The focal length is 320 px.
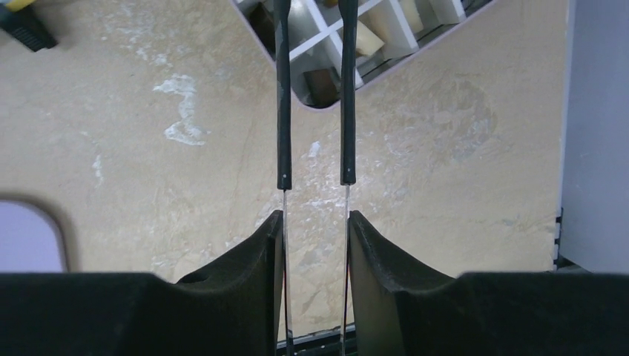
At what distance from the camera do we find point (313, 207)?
0.312 metres

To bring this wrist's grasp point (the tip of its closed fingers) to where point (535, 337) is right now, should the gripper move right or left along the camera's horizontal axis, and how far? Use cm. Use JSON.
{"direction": "right", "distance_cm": 2.2}

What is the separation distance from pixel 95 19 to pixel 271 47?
140mm

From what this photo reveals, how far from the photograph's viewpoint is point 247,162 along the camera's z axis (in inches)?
11.42

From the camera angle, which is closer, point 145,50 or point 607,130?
point 145,50

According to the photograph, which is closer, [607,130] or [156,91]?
[156,91]

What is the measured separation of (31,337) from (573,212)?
47.4 cm

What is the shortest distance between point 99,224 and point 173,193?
74 mm

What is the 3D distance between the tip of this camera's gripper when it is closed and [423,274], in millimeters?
79

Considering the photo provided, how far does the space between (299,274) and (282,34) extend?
257mm

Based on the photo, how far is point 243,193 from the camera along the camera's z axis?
0.299m

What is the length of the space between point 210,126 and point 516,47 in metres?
0.282

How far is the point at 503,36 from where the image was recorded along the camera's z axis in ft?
0.932

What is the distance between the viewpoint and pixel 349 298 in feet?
1.153

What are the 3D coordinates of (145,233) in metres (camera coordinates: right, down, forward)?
(-0.164, 0.047, 0.299)

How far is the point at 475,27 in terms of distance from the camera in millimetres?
278

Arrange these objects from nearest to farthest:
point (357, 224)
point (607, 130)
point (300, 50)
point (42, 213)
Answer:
point (357, 224), point (300, 50), point (42, 213), point (607, 130)

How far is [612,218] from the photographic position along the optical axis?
13.17 inches

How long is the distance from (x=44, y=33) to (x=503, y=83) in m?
0.376

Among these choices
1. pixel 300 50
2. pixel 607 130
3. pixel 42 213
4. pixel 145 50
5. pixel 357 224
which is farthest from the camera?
pixel 607 130

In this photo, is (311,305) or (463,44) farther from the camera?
(311,305)

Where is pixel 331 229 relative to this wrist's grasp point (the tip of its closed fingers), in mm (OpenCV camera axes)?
(13, 31, 173)

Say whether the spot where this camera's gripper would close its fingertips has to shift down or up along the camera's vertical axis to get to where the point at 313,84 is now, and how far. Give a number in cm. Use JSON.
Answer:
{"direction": "up", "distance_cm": 9.3}

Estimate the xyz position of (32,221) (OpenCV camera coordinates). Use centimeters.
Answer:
(-25.2, 3.3, 27.8)

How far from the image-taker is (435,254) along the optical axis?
1.143 feet

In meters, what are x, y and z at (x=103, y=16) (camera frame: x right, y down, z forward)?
(-0.164, -0.126, 0.241)

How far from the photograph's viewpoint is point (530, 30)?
0.938ft
